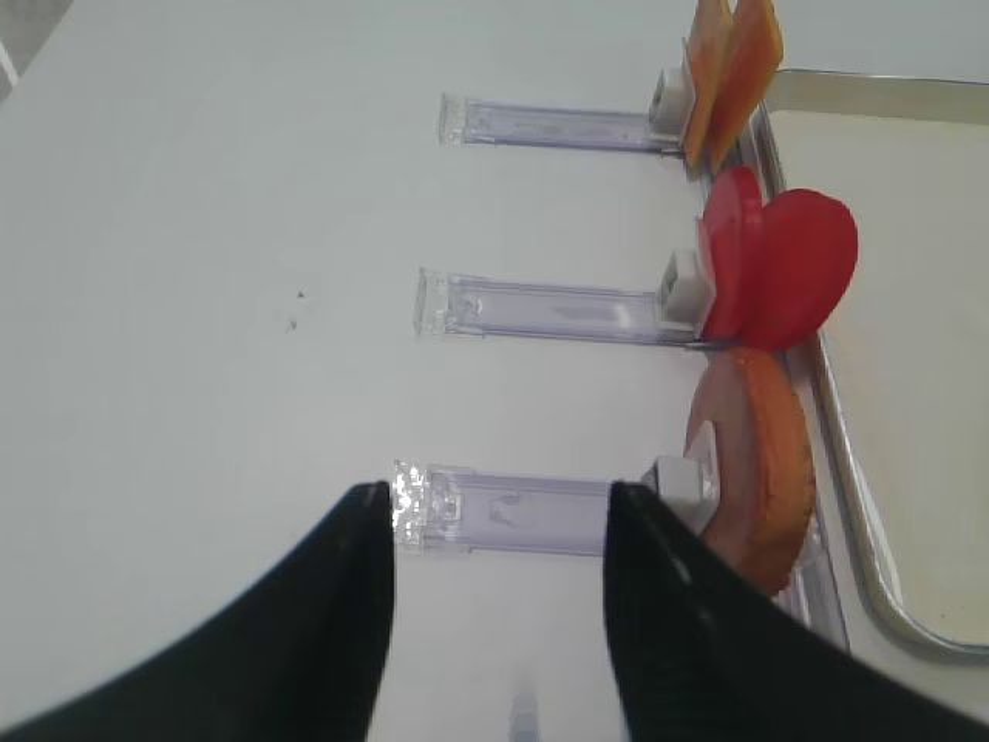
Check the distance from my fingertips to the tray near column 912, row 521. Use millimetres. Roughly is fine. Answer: roughly 290 millimetres
